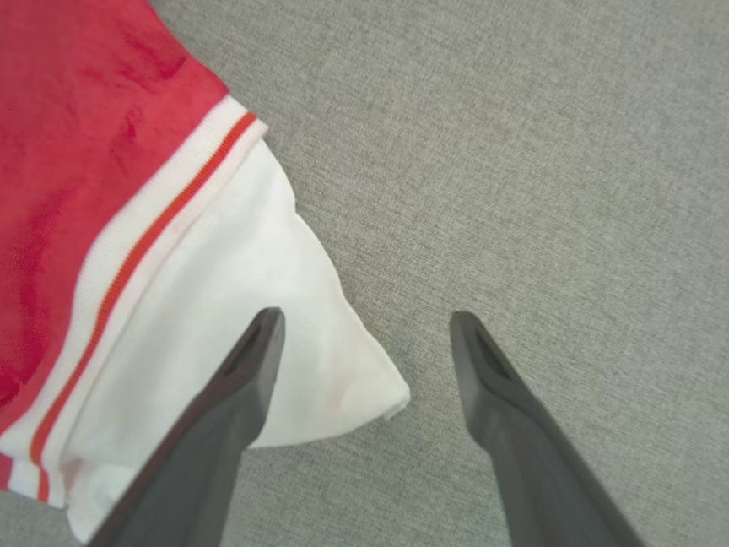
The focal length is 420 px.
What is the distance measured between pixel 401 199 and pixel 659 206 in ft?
0.358

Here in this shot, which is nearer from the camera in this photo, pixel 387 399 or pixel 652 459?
pixel 387 399

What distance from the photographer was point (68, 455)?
0.116m

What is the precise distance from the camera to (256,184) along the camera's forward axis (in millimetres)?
132

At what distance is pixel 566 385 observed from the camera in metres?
0.160

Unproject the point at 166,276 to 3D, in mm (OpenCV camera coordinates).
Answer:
(-58, 1, 119)

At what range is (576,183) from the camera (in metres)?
0.168

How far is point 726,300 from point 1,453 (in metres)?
0.265

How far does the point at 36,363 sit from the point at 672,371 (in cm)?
22.4

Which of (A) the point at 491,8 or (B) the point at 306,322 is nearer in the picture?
(B) the point at 306,322

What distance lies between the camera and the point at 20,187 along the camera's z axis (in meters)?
0.110

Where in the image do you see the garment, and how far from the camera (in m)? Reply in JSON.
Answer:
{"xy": [21, 190], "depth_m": 0.110}

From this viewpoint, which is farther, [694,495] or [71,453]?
[694,495]

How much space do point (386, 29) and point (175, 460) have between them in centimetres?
16.2

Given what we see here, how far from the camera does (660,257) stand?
0.561 ft

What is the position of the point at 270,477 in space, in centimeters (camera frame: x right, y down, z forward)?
(-3.4, 7.3, 14.5)

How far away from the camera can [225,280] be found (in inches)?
4.92

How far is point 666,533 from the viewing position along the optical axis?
6.49 inches
